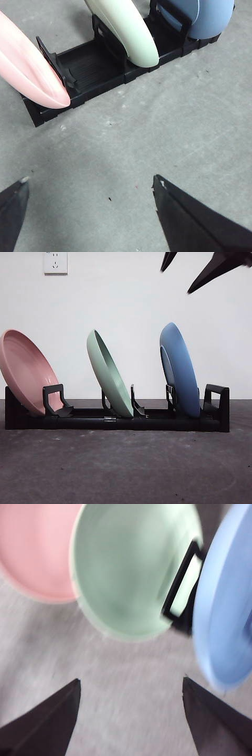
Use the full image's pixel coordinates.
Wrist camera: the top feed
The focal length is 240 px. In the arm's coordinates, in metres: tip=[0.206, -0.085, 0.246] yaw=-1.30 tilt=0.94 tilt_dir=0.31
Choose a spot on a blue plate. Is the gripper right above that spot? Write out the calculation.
Blue plate: at (206, 18)
Where the gripper would land: (104, 244)
Error right in the image ≈ 0.179 m
Error up in the image ≈ 0.315 m
Image right, in the arm's axes = (cos(yaw), sin(yaw)) = (cos(-1.30), sin(-1.30)) = (0.267, -0.964)
Image up, in the arm's axes = (-sin(yaw), cos(yaw)) = (0.964, 0.267)
Move = error right × image right + error up × image up = 0.179 × (0.267, -0.964) + 0.315 × (0.964, 0.267) = (0.351, -0.088) m
New position = tip + move = (0.206, -0.085) + (0.351, -0.088) = (0.557, -0.173) m
Length of the move = √(0.351² + (-0.088)²) = 0.362 m
Lined up (within 0.02 m)? 0.362 ≥ 0.02, so no
